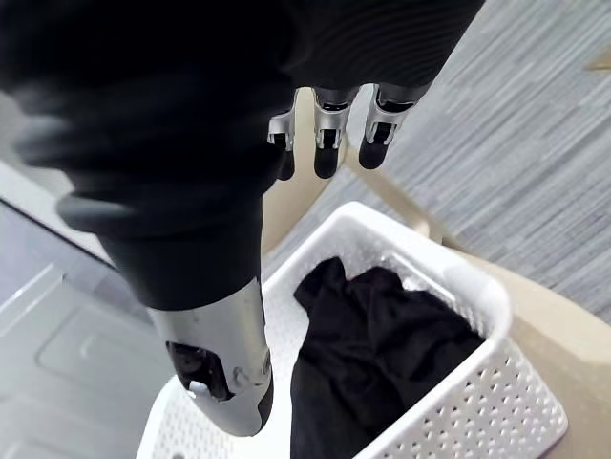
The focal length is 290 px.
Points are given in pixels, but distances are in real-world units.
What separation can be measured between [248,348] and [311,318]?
0.251 metres

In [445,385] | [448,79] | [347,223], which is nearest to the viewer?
[445,385]

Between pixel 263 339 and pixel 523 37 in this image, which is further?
pixel 523 37

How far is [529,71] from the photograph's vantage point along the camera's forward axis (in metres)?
1.055

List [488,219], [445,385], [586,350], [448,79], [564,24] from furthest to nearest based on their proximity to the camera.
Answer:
1. [448,79]
2. [564,24]
3. [488,219]
4. [586,350]
5. [445,385]

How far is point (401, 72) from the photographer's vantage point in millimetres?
79

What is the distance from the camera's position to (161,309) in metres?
0.058

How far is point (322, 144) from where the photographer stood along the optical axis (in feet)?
0.521

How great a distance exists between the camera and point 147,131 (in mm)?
43

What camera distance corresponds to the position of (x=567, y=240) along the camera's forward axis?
0.626m

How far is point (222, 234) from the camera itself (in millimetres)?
53

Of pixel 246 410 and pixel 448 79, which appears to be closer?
pixel 246 410

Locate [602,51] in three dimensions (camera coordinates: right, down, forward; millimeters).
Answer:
(929, -574, 844)

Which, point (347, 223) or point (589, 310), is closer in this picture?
point (347, 223)

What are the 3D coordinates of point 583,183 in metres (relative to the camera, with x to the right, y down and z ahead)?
(0.673, -0.133, 0.672)

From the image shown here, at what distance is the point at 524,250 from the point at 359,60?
0.814 metres

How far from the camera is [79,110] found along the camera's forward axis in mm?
41

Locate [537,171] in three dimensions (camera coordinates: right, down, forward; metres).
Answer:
(0.655, -0.185, 0.786)

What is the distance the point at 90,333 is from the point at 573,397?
61.2 centimetres

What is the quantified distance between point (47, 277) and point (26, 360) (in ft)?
0.515

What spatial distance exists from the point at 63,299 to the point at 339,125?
0.574m

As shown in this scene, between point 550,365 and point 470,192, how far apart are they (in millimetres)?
867

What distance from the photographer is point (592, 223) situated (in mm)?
607
